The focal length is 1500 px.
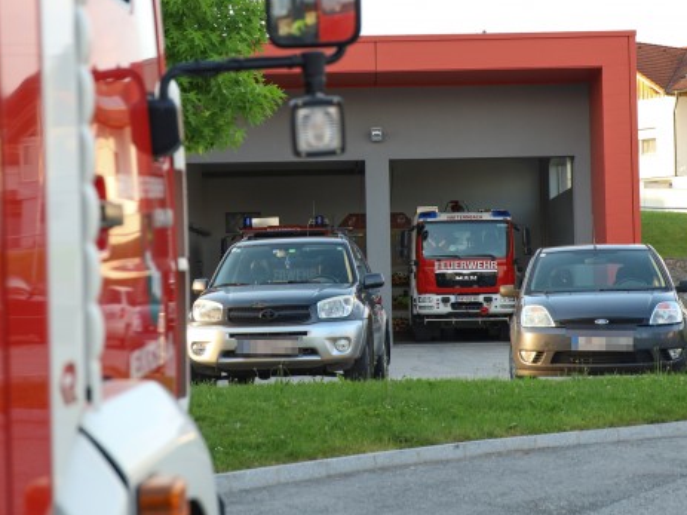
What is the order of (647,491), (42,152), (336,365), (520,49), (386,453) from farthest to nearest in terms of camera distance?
(520,49), (336,365), (386,453), (647,491), (42,152)

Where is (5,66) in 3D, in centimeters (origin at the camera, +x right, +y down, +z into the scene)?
(-52, -29, 228)

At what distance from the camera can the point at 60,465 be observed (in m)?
2.46

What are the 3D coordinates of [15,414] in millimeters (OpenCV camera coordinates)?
(-494, 237, 2252)

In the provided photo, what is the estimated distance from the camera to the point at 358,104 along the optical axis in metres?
33.1

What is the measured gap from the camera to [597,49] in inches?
1207

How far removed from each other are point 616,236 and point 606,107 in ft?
8.63

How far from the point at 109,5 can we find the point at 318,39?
489 millimetres

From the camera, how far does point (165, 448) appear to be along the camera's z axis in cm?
305

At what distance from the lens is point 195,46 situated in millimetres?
23023

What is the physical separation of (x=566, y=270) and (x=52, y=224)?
14552 millimetres

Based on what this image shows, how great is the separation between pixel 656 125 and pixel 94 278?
6124 centimetres

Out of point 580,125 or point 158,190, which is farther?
point 580,125

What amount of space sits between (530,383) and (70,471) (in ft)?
38.3

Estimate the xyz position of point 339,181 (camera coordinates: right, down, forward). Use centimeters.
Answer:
(-13, -213, 4210)

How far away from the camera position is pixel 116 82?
331 centimetres

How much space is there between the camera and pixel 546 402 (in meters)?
12.4

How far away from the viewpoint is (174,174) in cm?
423

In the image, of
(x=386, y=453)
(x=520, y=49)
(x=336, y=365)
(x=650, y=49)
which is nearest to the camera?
(x=386, y=453)

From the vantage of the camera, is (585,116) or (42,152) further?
(585,116)

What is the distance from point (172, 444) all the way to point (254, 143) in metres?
29.5

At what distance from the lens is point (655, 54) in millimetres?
67098

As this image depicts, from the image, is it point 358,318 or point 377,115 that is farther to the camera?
point 377,115
